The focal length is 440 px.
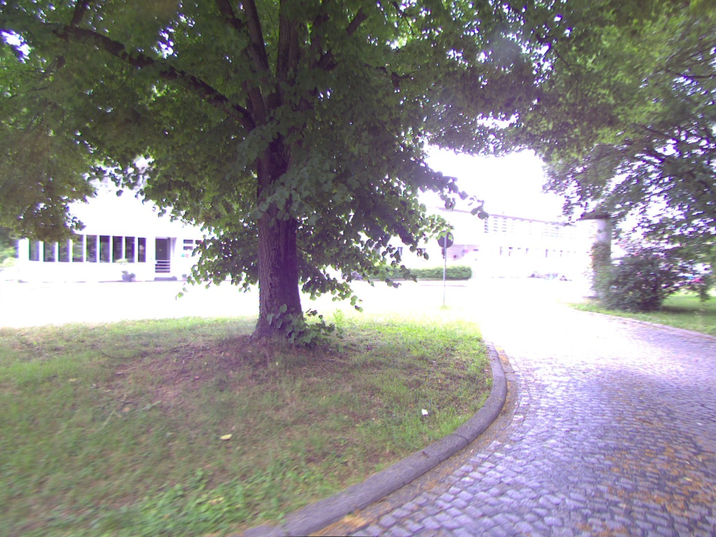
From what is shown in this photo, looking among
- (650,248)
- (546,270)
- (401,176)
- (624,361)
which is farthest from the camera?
(546,270)

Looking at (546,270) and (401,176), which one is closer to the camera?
(401,176)

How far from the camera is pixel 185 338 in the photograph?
7650 mm

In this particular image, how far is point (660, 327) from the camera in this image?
11655mm

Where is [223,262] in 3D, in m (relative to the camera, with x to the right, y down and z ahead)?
(-2.44, -0.10, 7.82)

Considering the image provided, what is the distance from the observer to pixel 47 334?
24.3ft

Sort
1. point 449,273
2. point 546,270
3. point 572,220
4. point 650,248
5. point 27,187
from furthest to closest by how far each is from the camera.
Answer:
point 546,270
point 449,273
point 572,220
point 650,248
point 27,187

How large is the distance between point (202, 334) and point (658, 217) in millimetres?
18074

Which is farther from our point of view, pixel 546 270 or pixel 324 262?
pixel 546 270

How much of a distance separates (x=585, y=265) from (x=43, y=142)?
18005mm

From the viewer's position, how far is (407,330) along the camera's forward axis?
9.26 metres

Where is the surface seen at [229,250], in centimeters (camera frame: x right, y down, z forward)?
(-225, -30, 757)

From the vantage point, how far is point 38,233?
673cm

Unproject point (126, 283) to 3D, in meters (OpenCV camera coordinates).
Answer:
(-12.71, 0.77, 23.47)

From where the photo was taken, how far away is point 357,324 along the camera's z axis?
9906 millimetres

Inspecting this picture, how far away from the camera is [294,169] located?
203 inches

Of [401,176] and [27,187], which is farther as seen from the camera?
[27,187]

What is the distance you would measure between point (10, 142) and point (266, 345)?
5.41 meters

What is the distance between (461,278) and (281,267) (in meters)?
37.1

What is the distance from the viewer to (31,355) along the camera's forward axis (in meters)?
5.99

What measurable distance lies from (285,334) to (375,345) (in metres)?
1.82

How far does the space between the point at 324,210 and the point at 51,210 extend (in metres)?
4.26

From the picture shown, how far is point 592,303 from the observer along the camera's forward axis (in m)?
16.9
